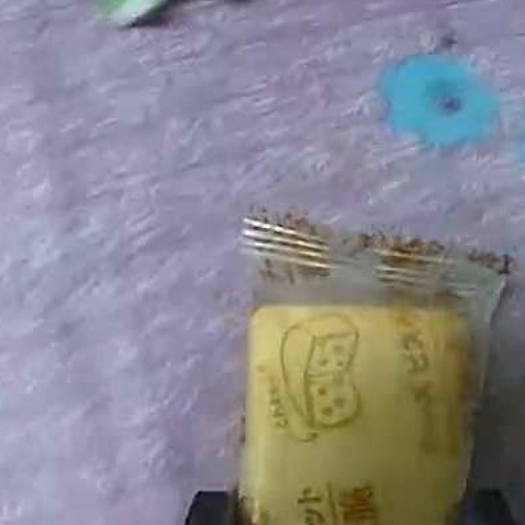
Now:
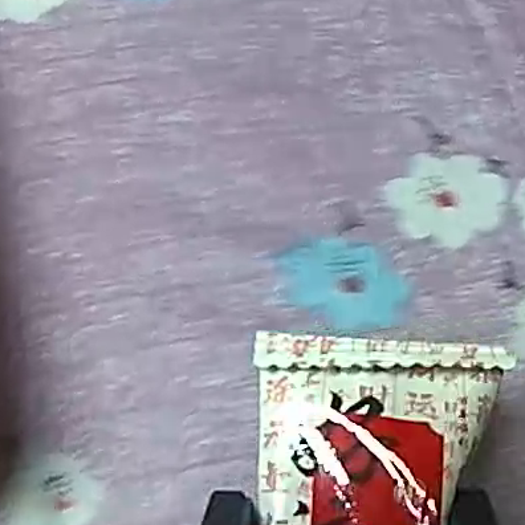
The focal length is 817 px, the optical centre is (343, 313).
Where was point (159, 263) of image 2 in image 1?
out of view
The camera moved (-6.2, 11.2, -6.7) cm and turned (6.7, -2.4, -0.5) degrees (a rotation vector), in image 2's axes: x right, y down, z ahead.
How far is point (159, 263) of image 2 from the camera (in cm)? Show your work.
In image 1: out of view, so can't triangulate
Depth ≈ 15.5 cm
